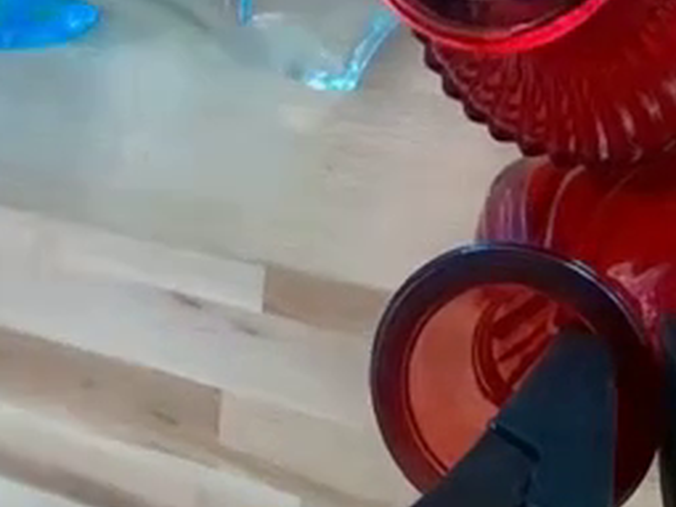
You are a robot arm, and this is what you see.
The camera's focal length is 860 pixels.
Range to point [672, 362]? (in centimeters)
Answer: Looks like 8.5 centimeters.
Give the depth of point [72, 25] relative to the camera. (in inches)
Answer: The depth is 10.4 inches.
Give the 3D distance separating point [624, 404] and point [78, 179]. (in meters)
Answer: It's about 0.223 meters.
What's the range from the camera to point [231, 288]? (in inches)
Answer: Its depth is about 17.6 inches.
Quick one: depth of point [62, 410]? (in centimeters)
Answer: I'd estimate 51.6 centimeters.
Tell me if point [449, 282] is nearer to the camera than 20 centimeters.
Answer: yes
